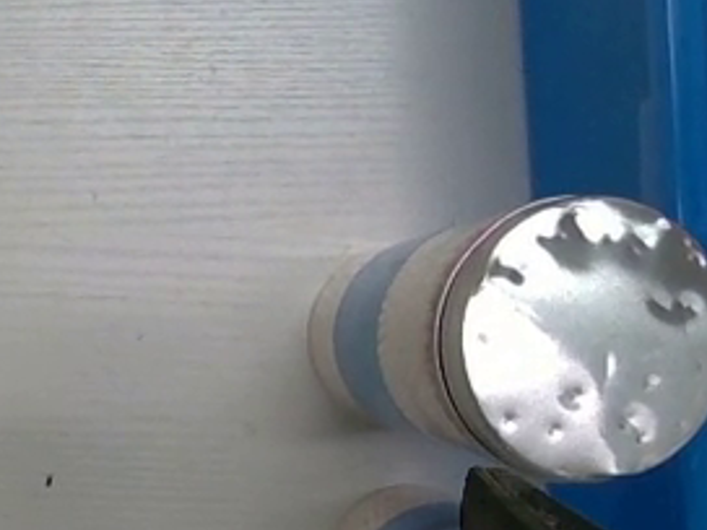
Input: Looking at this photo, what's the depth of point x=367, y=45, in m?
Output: 0.357
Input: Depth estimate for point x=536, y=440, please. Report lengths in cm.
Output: 20.2
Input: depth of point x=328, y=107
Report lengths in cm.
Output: 35.3
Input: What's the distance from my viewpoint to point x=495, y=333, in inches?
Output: 8.0
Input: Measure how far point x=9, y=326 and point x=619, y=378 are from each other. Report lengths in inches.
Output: 7.9
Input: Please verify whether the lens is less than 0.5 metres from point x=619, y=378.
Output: yes
